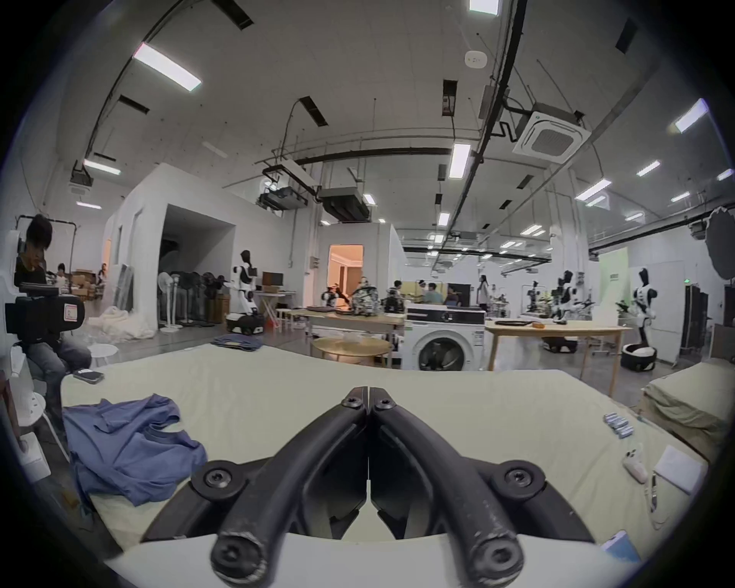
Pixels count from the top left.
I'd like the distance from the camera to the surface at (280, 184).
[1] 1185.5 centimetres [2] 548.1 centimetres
[2]

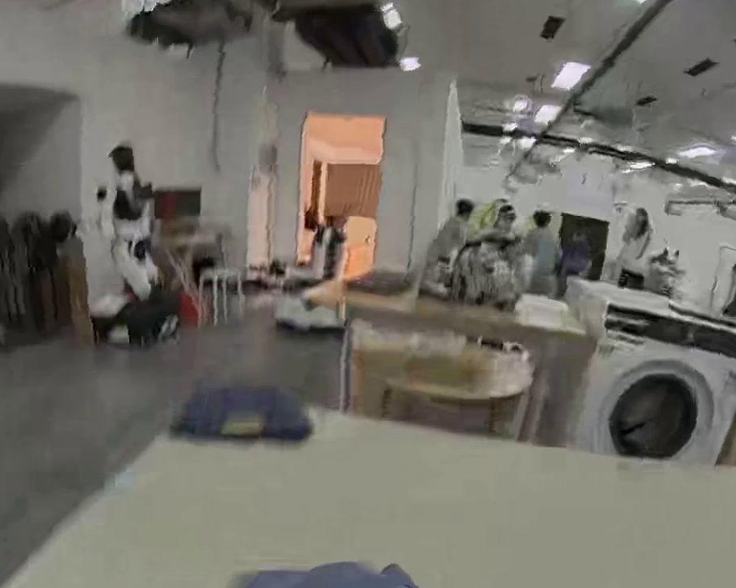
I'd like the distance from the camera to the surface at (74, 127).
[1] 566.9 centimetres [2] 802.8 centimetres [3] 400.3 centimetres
[3]

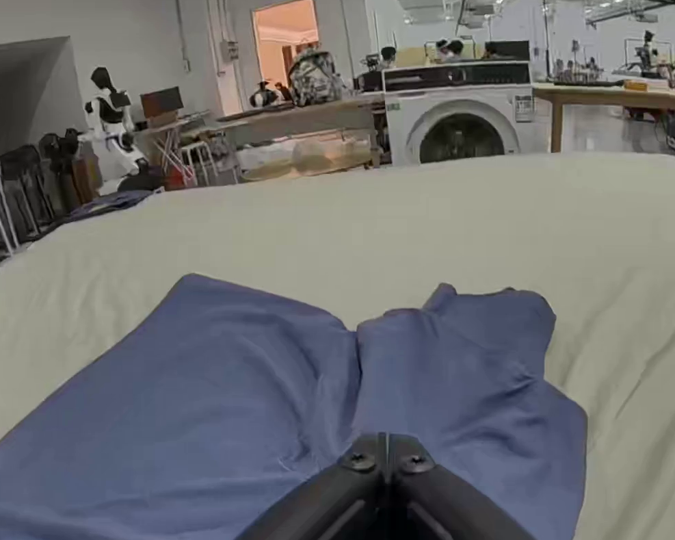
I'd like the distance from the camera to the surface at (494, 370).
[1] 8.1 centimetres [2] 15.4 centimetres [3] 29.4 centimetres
[3]

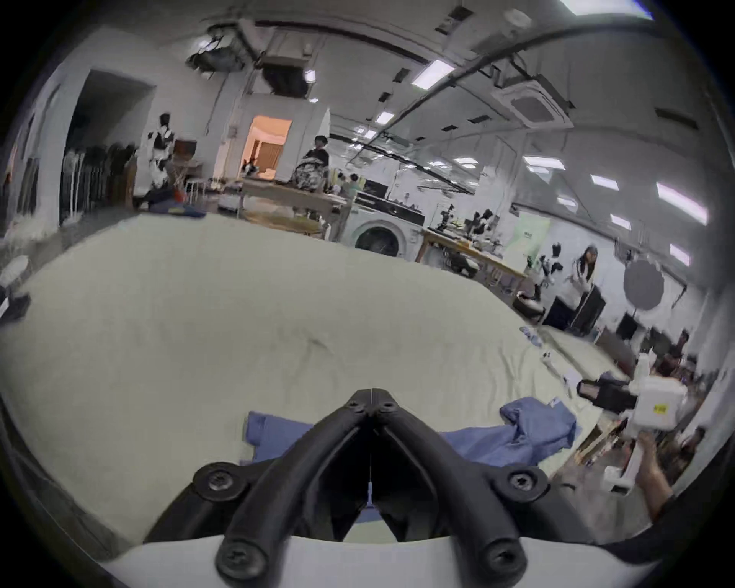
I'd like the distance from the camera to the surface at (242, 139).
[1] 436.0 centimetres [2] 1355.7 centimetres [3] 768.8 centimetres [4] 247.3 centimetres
[1]

